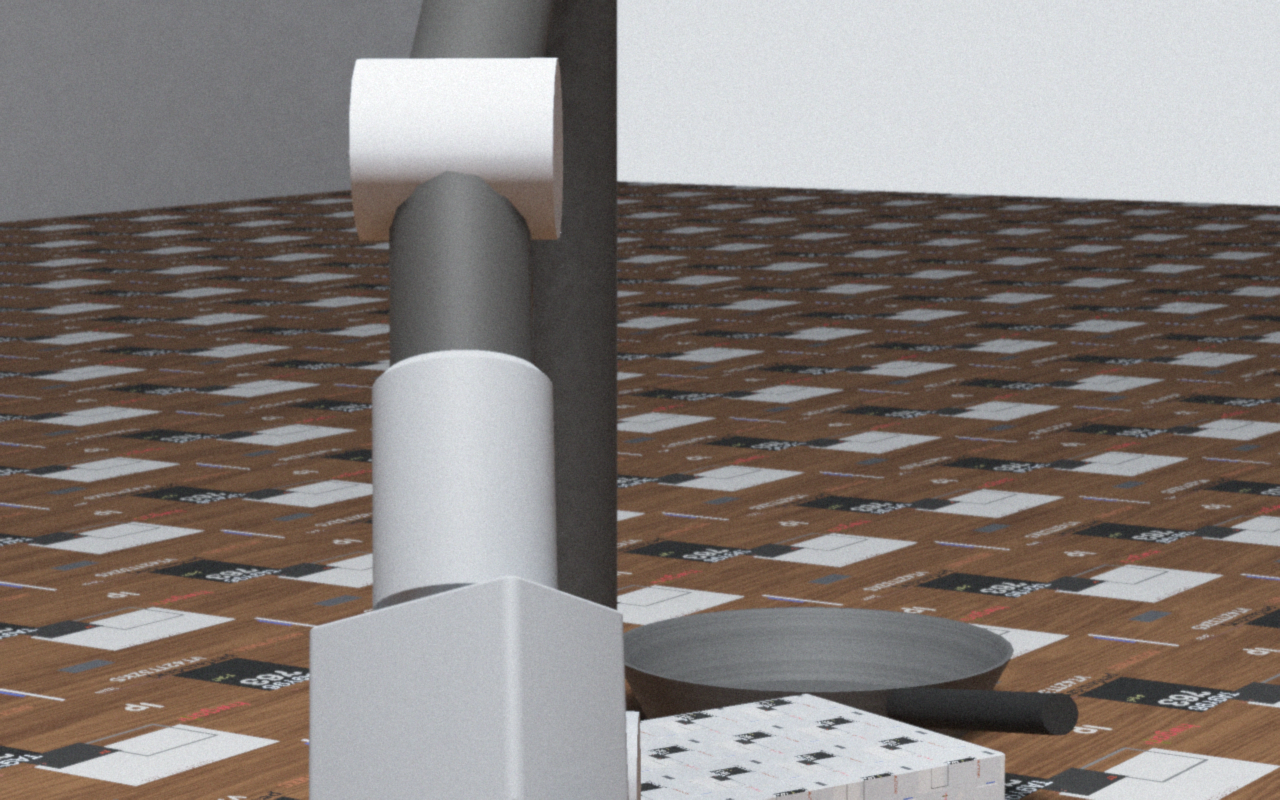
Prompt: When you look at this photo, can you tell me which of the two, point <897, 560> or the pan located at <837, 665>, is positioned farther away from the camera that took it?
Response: Point <897, 560>.

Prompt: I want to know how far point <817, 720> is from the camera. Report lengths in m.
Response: 1.63 m.

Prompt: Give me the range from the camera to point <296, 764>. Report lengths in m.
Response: 1.79 m.

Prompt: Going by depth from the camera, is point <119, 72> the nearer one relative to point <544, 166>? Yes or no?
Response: No.

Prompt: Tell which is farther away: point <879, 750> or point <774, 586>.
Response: Point <774, 586>.

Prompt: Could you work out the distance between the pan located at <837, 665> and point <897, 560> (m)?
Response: 0.43 m.

